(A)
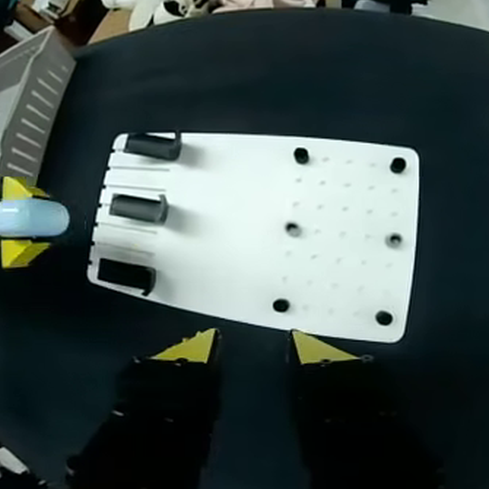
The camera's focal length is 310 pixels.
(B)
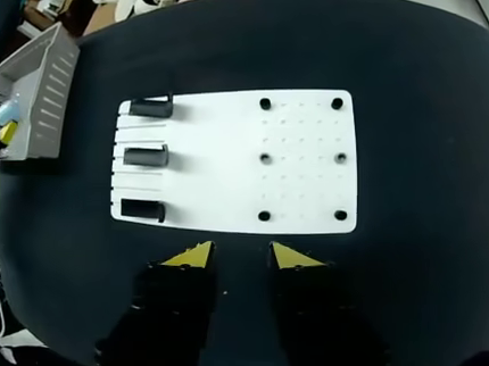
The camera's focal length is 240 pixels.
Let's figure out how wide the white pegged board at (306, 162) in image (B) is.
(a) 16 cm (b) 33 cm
a

